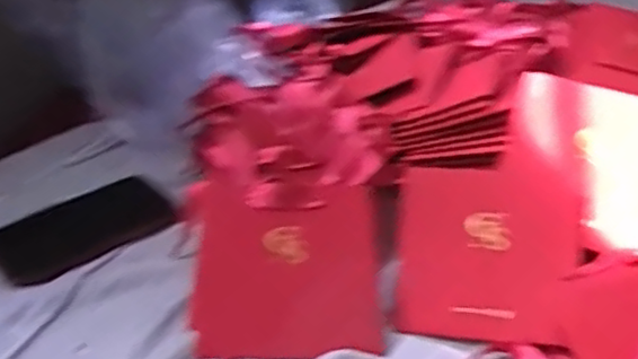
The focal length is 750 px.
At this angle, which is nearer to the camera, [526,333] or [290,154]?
[526,333]

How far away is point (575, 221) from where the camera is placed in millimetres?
596

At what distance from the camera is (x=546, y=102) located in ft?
2.088

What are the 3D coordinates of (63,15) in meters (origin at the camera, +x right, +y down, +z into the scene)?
(-0.286, -0.184, 0.830)

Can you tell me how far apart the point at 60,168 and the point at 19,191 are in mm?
50

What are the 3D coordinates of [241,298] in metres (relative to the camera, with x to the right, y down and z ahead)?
(-0.060, 0.092, 0.579)

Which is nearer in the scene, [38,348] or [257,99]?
[38,348]

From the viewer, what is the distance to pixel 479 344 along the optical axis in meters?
0.576

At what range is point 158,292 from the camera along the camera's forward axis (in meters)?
0.598

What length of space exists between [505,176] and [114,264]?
0.334 metres

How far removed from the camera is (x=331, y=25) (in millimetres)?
955

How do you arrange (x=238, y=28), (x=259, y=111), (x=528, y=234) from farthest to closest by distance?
(x=238, y=28) → (x=259, y=111) → (x=528, y=234)

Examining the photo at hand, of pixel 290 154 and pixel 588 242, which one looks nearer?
pixel 588 242

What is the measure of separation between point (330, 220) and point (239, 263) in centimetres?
8.0

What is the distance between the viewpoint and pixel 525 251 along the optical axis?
1.957 feet

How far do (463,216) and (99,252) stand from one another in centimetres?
30.7

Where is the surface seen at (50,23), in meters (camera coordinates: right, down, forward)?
(-0.303, -0.176, 0.835)

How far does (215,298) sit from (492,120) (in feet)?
0.967

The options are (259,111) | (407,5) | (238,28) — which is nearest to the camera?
(259,111)

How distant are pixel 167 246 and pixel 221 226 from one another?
0.254 feet

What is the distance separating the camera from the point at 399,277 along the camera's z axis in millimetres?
609

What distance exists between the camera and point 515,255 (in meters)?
0.598

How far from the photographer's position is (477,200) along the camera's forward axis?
2.042 feet
